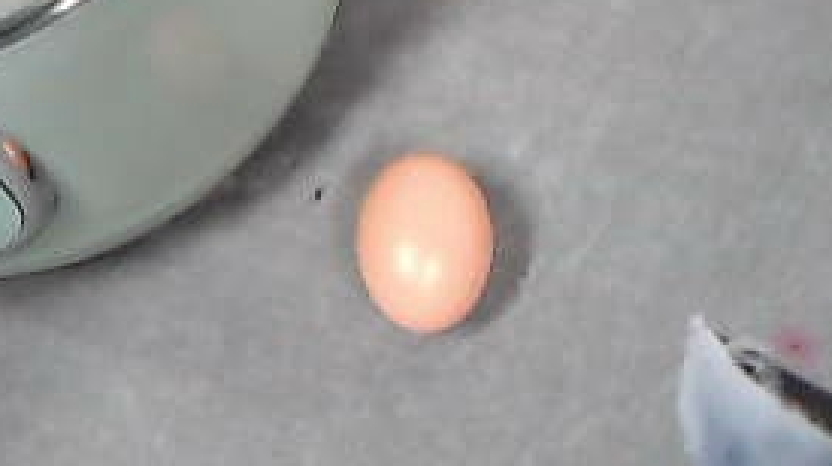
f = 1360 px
Q1. For a two-finger grasp, how wide is the egg?
(A) 3.3 inches
(B) 0.5 inches
(C) 0.9 inches
(D) 1.7 inches
A1. D

Q2. Guess how far the pot is from the lens.
(A) 6.5 inches
(B) 10.2 inches
(C) 16.0 inches
(D) 25.2 inches
A2. C

Q3. Checking: how far is the egg from my camera right now?
(A) 16.3 inches
(B) 2.5 inches
(C) 8.7 inches
(D) 4.7 inches
A3. A

